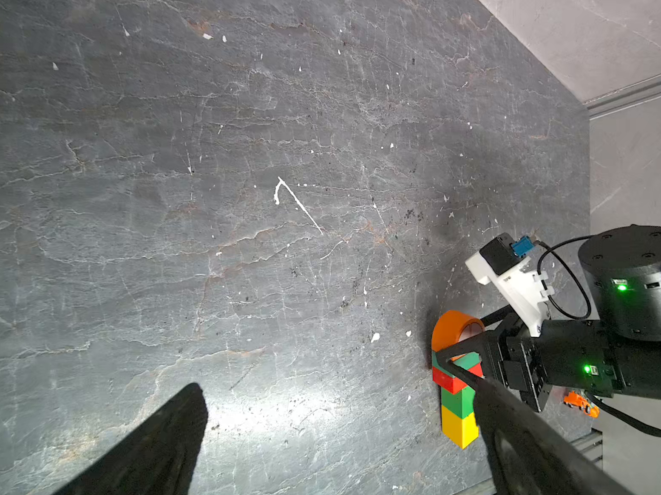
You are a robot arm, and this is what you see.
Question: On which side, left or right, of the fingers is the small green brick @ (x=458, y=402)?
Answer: right

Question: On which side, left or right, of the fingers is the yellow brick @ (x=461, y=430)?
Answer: right

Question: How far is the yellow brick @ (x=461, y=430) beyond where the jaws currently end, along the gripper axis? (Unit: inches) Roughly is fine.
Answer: 6

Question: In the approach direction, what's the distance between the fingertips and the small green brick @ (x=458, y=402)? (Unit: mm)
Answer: 164

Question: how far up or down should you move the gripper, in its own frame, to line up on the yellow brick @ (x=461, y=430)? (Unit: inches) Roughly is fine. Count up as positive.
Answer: -10

